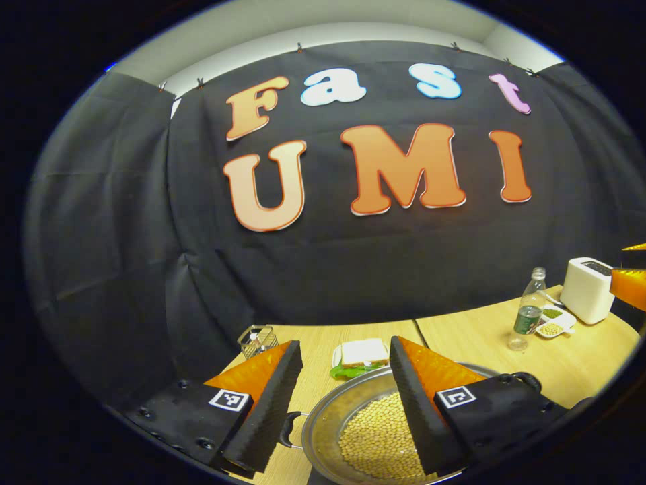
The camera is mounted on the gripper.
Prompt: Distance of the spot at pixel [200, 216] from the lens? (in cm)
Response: The spot at pixel [200, 216] sits about 65.5 centimetres away.

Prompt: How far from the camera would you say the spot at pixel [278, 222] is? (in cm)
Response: Maybe 62.0 centimetres.

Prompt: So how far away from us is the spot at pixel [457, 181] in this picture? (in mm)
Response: I'd estimate 480 millimetres.

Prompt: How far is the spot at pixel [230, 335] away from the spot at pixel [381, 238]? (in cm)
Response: Straight line: 66.3 centimetres.

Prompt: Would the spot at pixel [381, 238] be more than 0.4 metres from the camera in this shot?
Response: Yep

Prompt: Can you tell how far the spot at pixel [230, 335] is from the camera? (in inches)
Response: Maybe 26.5 inches.

